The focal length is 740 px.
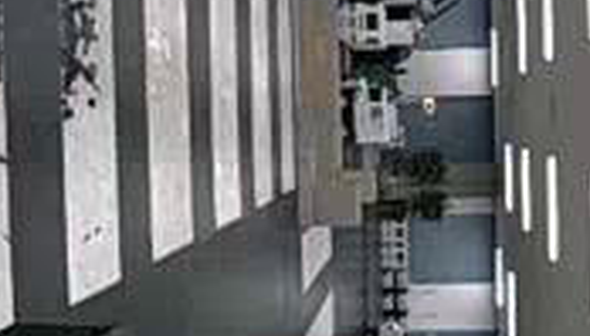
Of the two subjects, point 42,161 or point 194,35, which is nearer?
point 42,161

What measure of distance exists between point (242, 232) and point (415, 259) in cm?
876.2

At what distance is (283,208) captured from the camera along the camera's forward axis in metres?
5.938

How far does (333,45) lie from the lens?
764.2cm

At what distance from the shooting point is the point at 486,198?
41.182ft

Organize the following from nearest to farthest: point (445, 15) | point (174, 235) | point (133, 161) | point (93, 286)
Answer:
point (93, 286) < point (133, 161) < point (174, 235) < point (445, 15)

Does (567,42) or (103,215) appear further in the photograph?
(567,42)

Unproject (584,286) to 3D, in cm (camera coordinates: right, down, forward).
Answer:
(273.9, 112.3, 673.6)

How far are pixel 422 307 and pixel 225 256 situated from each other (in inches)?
368.68

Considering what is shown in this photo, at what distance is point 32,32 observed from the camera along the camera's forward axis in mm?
2323

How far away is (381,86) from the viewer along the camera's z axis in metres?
9.457

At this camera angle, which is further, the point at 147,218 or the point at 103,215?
the point at 147,218

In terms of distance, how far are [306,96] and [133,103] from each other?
401.2 centimetres

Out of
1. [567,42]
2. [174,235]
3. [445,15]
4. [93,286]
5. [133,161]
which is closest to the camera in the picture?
[93,286]

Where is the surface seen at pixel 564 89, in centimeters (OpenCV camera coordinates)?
(287.8, -83.2, 755.9)

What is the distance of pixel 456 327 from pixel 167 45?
10616 millimetres

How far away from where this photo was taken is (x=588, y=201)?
6485 millimetres

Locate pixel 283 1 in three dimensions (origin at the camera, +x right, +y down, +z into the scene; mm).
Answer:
(-84, -1376, 6075)

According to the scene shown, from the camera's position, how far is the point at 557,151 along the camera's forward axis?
26.103 ft

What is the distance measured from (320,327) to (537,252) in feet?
11.173

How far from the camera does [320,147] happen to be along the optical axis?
6.943 meters

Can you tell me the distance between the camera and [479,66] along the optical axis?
40.661 ft

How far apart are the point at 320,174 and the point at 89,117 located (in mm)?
4326
